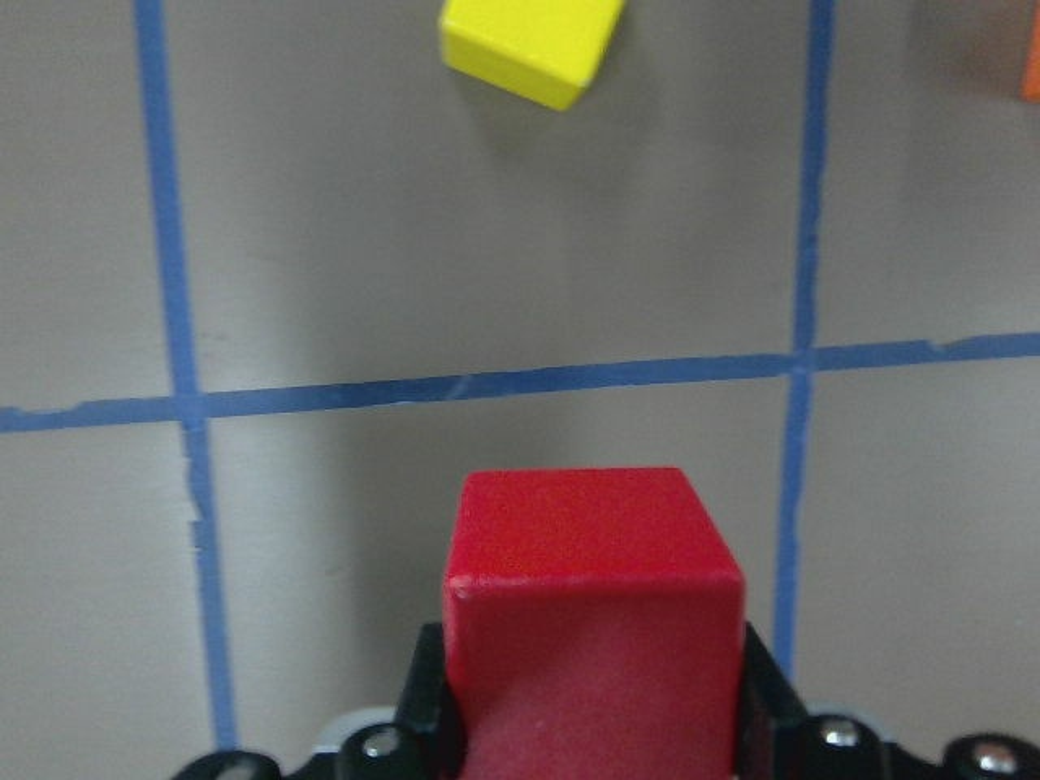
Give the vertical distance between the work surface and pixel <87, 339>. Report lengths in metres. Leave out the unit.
0.000

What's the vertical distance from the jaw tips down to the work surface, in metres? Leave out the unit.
0.146

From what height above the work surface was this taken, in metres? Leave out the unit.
0.291

